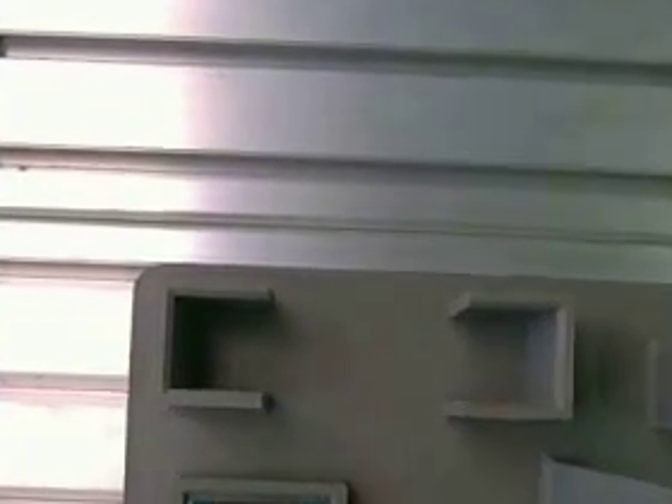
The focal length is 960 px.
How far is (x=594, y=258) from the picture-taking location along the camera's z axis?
1.114 feet

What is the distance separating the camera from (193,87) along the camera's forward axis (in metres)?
0.34

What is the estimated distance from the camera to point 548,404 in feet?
0.95

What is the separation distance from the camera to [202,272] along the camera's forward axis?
328 mm

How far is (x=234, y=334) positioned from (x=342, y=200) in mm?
61

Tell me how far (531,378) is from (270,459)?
0.302ft

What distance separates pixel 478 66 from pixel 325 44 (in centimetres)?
5.5

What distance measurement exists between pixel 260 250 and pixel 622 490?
0.490ft

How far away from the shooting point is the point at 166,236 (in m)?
0.34

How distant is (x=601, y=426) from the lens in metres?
0.32

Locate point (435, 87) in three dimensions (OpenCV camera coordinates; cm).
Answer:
(3.5, -5.7, 34.6)

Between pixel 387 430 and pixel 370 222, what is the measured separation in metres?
0.07

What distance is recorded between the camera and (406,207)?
1.116ft

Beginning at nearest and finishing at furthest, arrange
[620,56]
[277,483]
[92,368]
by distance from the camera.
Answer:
[277,483] < [92,368] < [620,56]

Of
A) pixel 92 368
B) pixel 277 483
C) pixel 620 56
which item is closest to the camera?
pixel 277 483

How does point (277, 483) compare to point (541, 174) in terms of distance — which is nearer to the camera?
point (277, 483)

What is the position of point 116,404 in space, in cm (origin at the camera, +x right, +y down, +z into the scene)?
(-7.6, 5.3, 32.6)

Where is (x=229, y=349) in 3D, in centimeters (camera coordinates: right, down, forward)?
(-3.6, 3.3, 32.3)

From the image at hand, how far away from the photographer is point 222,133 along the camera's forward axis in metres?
0.34

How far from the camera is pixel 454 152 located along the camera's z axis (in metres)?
0.34

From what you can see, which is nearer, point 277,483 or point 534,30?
point 277,483

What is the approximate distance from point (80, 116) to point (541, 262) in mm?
170
